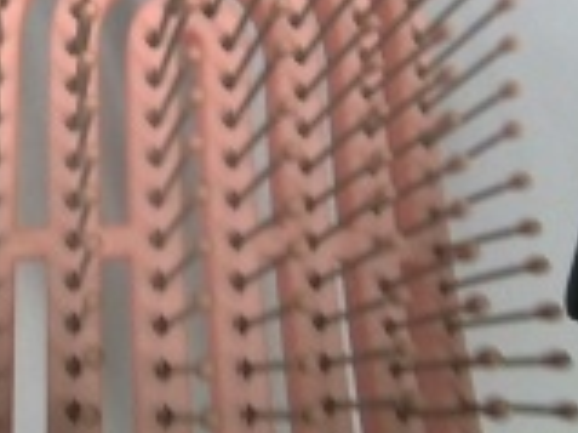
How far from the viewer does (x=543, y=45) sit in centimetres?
17.1

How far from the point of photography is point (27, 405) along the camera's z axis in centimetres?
15.7

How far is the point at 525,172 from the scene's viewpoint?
17.3cm

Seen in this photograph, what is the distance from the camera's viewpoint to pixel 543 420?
0.587ft

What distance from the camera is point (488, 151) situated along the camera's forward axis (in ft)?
0.56

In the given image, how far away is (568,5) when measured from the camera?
0.562 feet

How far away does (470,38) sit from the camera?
6.55 inches

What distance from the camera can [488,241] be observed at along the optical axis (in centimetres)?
17.1

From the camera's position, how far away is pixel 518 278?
17.5cm
